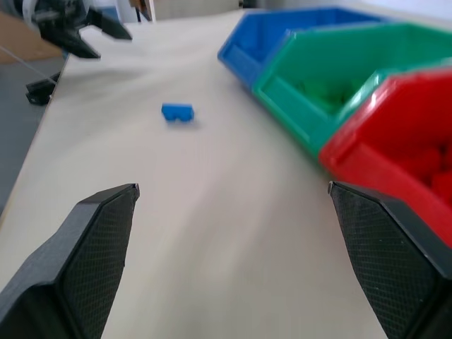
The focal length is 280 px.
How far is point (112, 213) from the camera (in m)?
0.078
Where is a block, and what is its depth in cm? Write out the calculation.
Location: (177, 111)
Edge pixels: (162, 113), (193, 113)
Apparent size = 193 - 162 = 31 px
Physical size ~ 3.3 cm
Depth = focal length * physical size / apparent size = 280 * 3.3 / 31 = 29.8 cm
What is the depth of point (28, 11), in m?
0.326
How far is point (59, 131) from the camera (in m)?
0.287
